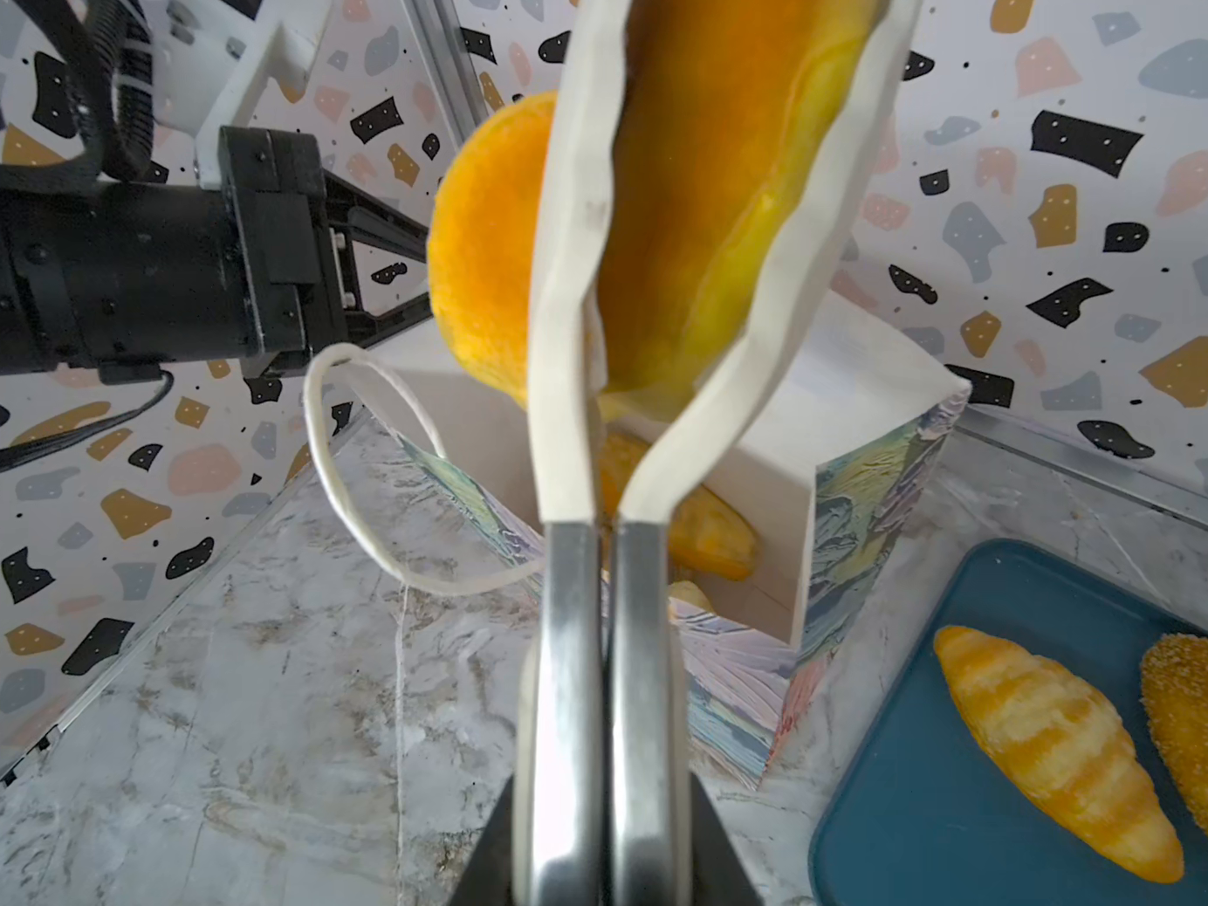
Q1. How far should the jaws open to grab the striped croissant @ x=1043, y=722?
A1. Roughly 65 mm.

